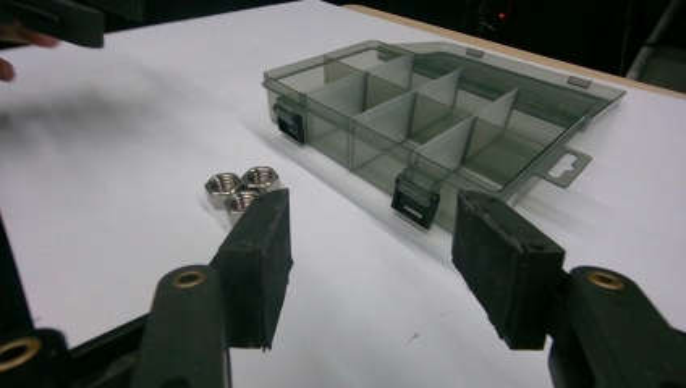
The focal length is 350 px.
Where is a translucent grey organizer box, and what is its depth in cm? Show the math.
Pixel: (439, 117)
Edge pixels: (266, 87), (578, 173)
Apparent size = √((578 − 266)² + (173 − 87)²) = 324 px
Real size ≈ 21.2 cm
Depth = focal length × real size ÷ apparent size = 350 × 21.2 ÷ 324 = 22.9 cm
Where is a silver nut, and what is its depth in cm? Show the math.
Pixel: (225, 183)
Edge pixels: (209, 200), (234, 175)
Apparent size = √((234 − 209)² + (200 − 175)²) = 35 px
Real size ≈ 2.2 cm
Depth = focal length × real size ÷ apparent size = 350 × 2.2 ÷ 35 = 22.0 cm
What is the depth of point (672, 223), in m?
0.21
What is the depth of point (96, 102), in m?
0.32
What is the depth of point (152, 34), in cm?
46.3
